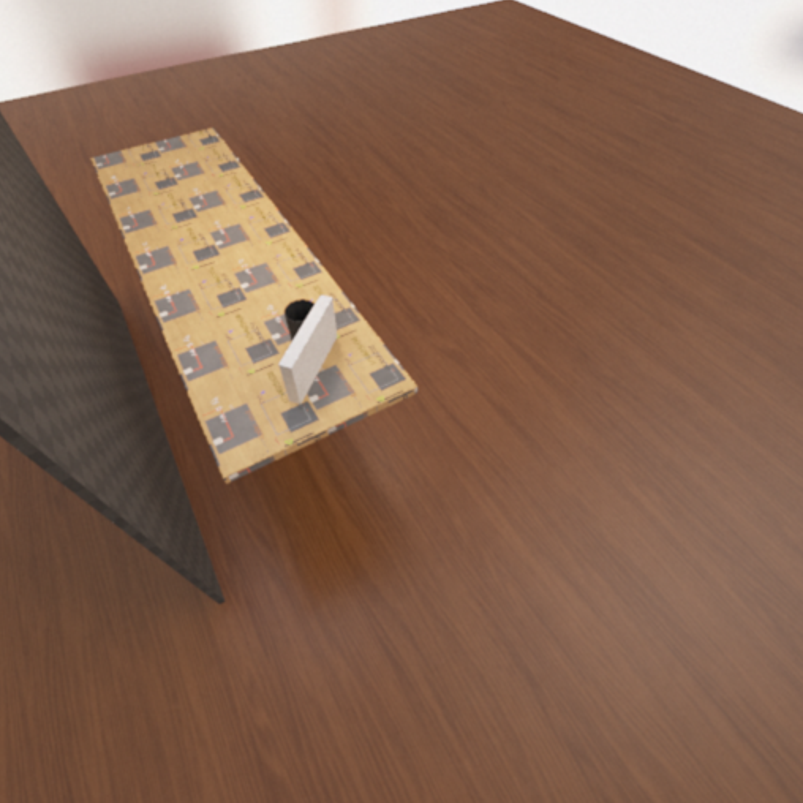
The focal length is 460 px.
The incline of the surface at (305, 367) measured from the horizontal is 90 degrees.
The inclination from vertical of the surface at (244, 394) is 90 degrees.
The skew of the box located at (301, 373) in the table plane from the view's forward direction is 15 degrees.
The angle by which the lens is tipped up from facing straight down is 36 degrees.
